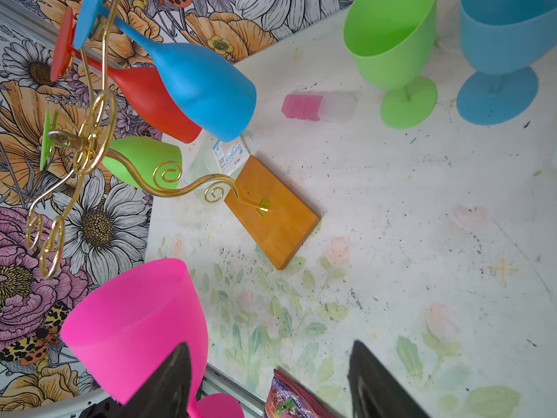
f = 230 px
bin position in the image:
No bin in view.
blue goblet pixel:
(513, 44)
